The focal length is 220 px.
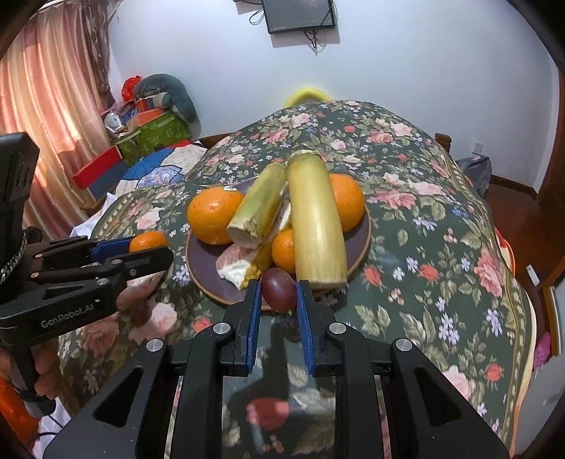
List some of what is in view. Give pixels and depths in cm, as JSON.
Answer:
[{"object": "flowered bench", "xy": [441, 247], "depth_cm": 17.8}, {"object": "dark plum", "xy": [278, 289], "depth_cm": 11.2}]

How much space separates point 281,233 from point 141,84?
1826mm

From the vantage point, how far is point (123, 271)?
0.338 ft

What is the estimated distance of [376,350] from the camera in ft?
0.210

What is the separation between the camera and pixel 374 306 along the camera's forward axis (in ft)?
0.485

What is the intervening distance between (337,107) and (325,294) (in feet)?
1.763

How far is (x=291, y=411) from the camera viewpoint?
0.344ft

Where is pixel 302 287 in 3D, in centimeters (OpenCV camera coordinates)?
(1.3, 2.7, 10.7)

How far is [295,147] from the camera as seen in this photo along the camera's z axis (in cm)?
45.3

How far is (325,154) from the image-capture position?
42.8 centimetres

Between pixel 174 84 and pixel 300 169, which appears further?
pixel 174 84

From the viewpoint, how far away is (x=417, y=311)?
139 mm

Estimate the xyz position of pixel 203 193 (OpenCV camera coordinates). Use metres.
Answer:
(-0.075, -0.042, 0.214)

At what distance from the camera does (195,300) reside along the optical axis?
188mm

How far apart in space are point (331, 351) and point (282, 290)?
50mm

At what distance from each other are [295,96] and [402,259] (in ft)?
4.391

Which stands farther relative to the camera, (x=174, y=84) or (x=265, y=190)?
(x=174, y=84)
